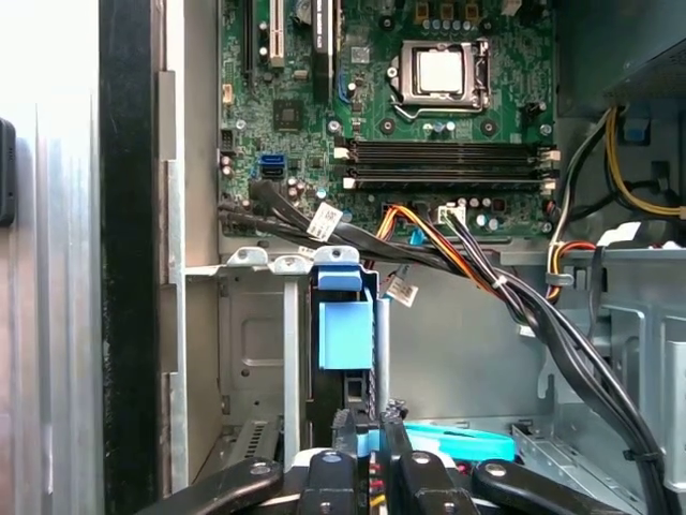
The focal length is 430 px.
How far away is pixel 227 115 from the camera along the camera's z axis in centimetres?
29.7

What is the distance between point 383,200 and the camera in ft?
0.99

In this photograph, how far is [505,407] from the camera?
1.088 feet

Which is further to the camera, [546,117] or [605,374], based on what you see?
[546,117]

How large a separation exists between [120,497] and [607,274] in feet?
0.88

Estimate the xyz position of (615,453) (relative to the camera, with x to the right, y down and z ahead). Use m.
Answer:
(0.166, 0.116, 0.255)

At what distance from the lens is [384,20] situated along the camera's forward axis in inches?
11.96

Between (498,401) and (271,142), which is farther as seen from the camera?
(498,401)

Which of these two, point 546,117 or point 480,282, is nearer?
point 480,282

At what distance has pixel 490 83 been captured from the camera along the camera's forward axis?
308 mm

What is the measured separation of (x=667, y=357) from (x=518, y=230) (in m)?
0.15

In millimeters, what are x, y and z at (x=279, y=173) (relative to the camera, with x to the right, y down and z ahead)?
(-45, -62, 296)

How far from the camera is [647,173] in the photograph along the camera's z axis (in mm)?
326

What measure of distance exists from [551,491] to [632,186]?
309 mm

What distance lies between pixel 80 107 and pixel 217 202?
128 mm

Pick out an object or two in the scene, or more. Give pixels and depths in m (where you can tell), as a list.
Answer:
- light-blue flat cable (461, 440)
- motherboard (429, 119): 0.306 m
- cage walls (252, 334): 0.315 m

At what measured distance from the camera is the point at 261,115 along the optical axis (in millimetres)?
299

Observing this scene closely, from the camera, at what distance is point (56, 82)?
0.31m
